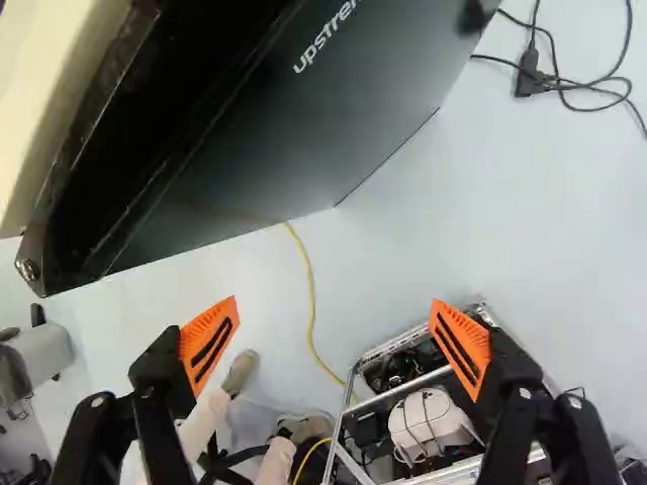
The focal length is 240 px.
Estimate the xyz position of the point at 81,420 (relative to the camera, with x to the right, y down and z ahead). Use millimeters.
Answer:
(-100, 67, 91)

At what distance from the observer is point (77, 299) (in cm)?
134.9

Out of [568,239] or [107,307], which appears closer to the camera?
[568,239]

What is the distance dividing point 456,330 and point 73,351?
2.276 metres

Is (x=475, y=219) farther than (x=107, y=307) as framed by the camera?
No

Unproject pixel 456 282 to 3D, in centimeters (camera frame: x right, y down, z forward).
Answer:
(43.8, 10.8, 86.1)

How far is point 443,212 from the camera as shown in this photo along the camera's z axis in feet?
2.682

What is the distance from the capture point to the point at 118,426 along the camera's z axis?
3.98 inches

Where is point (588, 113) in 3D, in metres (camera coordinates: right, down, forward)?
(0.743, -0.403, 0.675)

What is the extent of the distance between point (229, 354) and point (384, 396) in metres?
0.834

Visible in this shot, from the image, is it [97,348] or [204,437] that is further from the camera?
[97,348]

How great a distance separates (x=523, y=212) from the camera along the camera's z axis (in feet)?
2.519

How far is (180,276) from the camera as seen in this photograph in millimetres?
1132

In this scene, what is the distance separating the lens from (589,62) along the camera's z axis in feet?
2.114

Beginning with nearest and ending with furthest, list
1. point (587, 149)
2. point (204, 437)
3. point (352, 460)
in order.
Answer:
point (352, 460), point (587, 149), point (204, 437)

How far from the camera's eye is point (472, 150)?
0.758 meters

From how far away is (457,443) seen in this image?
19.63 inches

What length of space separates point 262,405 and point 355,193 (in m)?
1.139

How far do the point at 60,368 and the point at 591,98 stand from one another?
2.837m

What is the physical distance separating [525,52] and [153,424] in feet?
3.481

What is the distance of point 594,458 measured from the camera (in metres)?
0.077

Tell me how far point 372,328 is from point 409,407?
424mm

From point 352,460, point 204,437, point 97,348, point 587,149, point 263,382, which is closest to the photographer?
point 352,460
